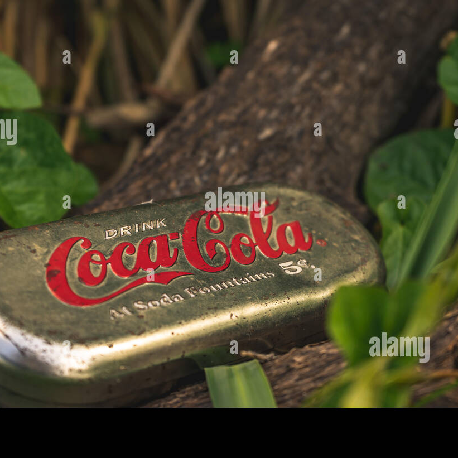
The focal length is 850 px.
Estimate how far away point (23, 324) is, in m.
0.266
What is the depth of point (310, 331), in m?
0.302
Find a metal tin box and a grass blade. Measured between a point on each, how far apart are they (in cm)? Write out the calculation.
Metal tin box: pixel (147, 293), depth ≈ 28.7 cm
Grass blade: pixel (239, 385), depth ≈ 27.8 cm
Difference in the image plane ≈ 4.3 cm
Depth difference = 28.7 − 27.8 = 0.9 cm
Straight-line distance = √(difference in the image plane² + depth difference²) = √(4.3² + 0.9²) = 4.4 cm
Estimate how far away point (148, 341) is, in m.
0.273
